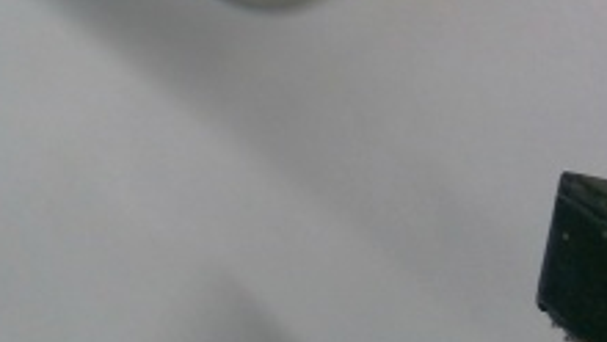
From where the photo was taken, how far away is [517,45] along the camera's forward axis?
0.216 m

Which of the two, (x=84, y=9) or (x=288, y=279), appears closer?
(x=288, y=279)

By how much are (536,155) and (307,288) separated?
0.084 metres

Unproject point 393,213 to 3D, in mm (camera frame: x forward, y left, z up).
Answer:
(175, -24, -12)

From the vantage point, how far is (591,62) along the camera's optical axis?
0.712 feet

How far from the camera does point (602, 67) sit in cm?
21.7

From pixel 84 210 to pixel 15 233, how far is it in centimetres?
1.9

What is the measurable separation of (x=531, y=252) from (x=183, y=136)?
0.336 ft

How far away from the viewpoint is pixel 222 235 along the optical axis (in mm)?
163

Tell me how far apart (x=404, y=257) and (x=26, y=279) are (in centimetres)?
10.1

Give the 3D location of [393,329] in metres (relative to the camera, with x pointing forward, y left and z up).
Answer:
(0.159, -0.022, -0.040)

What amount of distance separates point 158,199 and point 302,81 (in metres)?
0.061

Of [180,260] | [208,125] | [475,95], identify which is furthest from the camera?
[475,95]

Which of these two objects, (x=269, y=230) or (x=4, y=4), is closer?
(x=269, y=230)

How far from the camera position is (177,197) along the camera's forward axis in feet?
0.545

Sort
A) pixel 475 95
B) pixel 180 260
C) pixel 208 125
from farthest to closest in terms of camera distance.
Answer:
1. pixel 475 95
2. pixel 208 125
3. pixel 180 260

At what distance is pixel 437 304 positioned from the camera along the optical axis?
0.164 metres

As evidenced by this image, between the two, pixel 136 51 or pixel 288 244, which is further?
pixel 136 51

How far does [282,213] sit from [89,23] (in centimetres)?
9.2

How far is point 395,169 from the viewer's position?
0.183 m

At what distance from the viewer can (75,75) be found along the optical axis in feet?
0.591

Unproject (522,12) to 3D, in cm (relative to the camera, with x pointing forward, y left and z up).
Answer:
(22.5, -7.6, 5.6)

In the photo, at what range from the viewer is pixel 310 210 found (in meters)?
0.171
